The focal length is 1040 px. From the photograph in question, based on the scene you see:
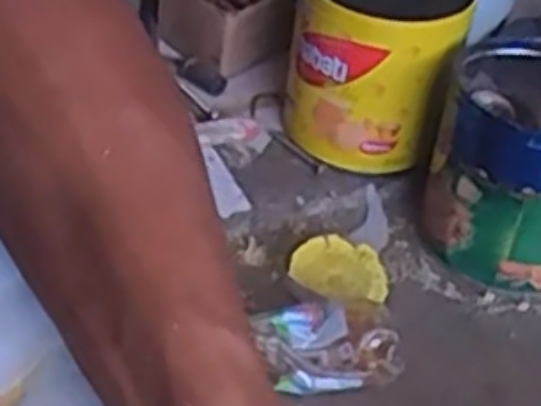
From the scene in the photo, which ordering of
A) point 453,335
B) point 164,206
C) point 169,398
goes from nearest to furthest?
point 169,398, point 164,206, point 453,335

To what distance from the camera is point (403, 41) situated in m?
0.835

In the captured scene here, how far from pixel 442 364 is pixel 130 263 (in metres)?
0.537

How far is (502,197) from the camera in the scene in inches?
31.61

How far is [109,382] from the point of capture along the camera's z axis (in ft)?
0.971

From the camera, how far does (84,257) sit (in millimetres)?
308

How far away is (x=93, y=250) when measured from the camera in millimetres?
306

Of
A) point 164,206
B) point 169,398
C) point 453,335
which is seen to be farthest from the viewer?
point 453,335

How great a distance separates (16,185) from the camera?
331mm

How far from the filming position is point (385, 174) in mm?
921

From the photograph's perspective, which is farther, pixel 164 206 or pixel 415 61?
pixel 415 61

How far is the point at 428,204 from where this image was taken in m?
0.866

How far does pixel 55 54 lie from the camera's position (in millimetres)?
326

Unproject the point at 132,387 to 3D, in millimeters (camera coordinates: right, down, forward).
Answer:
(-38, 51, 288)

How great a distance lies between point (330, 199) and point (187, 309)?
0.645 m

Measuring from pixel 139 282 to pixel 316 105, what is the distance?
0.627 meters

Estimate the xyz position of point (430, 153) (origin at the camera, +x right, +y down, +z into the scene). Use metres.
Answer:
(0.140, -0.044, 0.918)

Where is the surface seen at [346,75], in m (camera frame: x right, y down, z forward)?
(0.063, -0.106, 0.866)

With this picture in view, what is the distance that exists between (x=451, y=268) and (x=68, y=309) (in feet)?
1.929

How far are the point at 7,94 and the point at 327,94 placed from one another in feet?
1.911

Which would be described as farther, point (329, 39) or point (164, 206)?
point (329, 39)

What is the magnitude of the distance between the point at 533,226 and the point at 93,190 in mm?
555

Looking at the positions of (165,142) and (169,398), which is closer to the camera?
(169,398)
